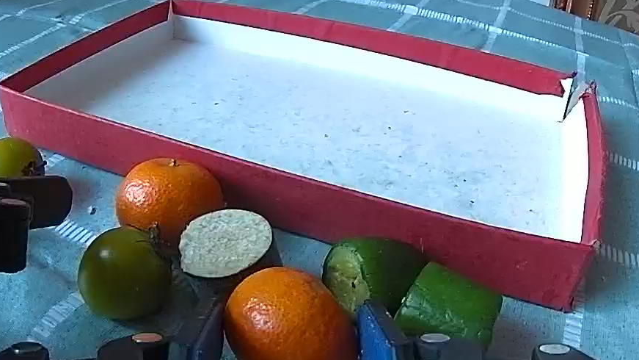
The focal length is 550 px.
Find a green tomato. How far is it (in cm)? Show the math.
Position in the image: (122, 276)
Edges: (124, 226), (124, 319)
Size in pixels = 319 - 226 = 93 px
Physical size ≈ 3.3 cm
Distance from the camera = focal length × physical size / size in pixels = 550 × 3.3 / 93 = 19.5 cm
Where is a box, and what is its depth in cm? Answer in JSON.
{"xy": [330, 127], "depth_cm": 31.7}
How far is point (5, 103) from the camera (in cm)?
27.8
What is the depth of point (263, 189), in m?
0.23
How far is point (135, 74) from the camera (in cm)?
36.7
